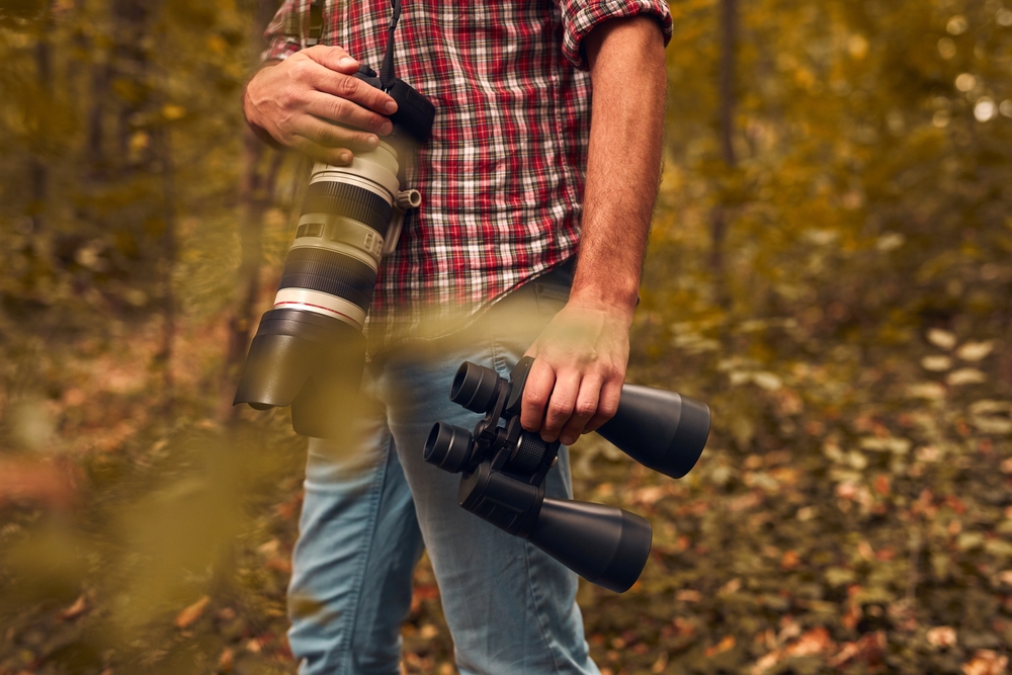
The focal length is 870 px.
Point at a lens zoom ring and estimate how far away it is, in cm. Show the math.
Location: (329, 274)
Endpoints: (284, 263), (374, 286)
Size in pixels = √((374 − 284)² + (286 − 263)²) = 93 px
Real size ≈ 7.9 cm
Depth = focal length × real size ÷ size in pixels = 870 × 7.9 ÷ 93 = 73.9 cm
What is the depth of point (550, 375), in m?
0.750
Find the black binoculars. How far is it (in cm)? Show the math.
Location: (529, 461)
Endpoints: (426, 443), (687, 472)
Size in pixels = √((687 − 426)² + (472 − 443)²) = 263 px
Real size ≈ 23.8 cm
Depth = focal length × real size ÷ size in pixels = 870 × 23.8 ÷ 263 = 78.7 cm
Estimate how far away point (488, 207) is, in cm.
86.7
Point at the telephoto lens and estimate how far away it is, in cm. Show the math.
Location: (332, 278)
Endpoints: (292, 424), (402, 81)
Size in pixels = √((402 − 292)² + (424 − 81)²) = 360 px
Real size ≈ 30.1 cm
Depth = focal length × real size ÷ size in pixels = 870 × 30.1 ÷ 360 = 72.7 cm
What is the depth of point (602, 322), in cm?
79.0
